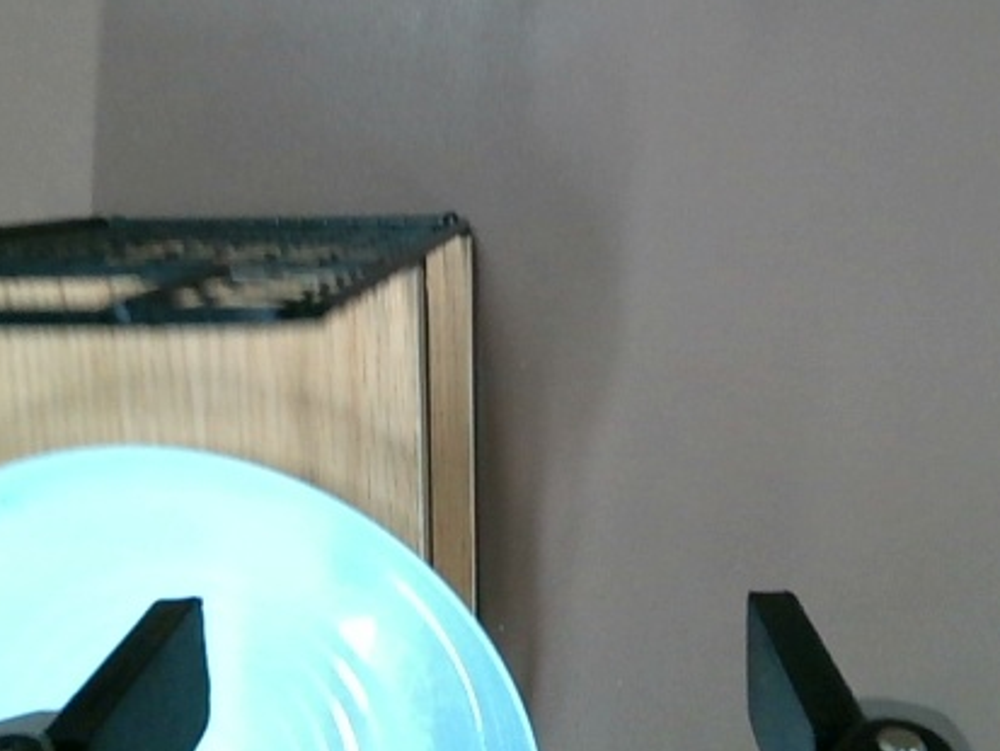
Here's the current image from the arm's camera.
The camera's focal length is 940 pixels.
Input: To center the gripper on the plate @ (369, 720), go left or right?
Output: I'd say left.
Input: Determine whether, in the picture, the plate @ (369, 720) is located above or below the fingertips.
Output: The plate @ (369, 720) appears below the fingertips in the picture.
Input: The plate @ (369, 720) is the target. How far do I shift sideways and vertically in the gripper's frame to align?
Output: Move the gripper 30mm to the left and 58mm down.
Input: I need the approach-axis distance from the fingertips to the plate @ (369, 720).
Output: 58mm or so.
